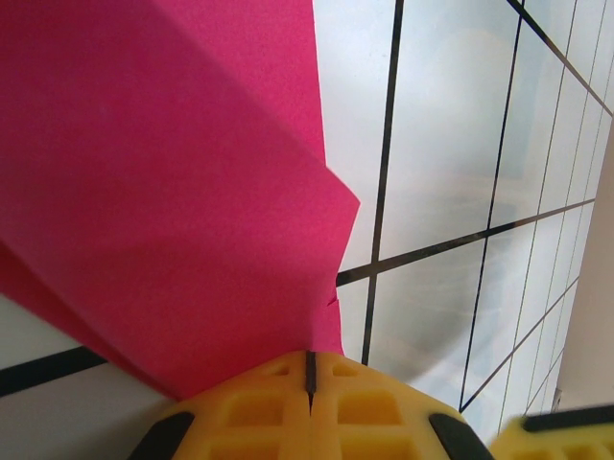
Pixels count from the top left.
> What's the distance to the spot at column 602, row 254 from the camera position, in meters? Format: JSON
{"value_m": 0.514}
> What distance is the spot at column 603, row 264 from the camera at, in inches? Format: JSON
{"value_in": 20.3}
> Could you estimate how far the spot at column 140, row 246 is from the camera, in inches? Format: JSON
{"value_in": 2.4}
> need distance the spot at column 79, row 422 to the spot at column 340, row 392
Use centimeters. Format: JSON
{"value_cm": 4.4}
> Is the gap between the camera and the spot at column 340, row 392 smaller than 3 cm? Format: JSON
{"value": false}
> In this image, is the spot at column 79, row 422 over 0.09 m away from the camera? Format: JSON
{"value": false}
